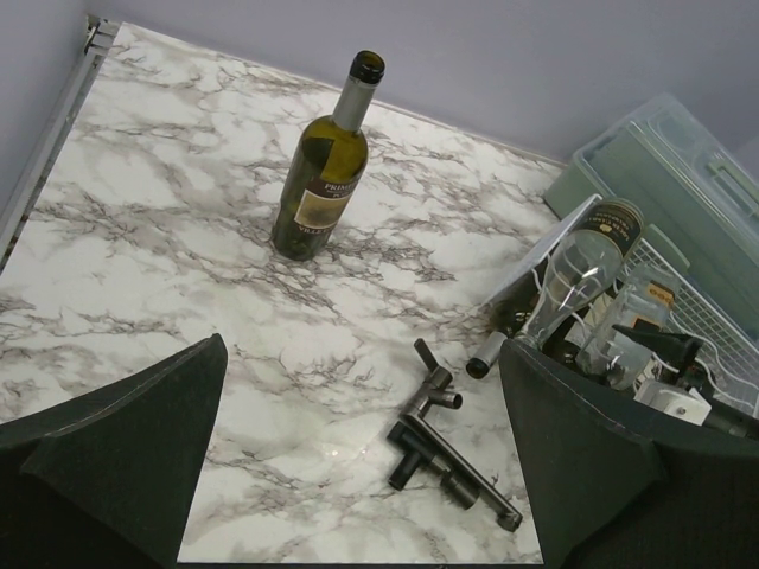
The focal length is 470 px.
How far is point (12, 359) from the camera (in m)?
0.451
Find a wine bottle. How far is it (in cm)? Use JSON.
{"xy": [327, 165], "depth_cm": 47.0}
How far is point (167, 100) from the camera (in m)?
0.658
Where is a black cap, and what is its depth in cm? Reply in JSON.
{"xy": [368, 68], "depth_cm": 39.3}
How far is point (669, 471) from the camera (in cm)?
6.2
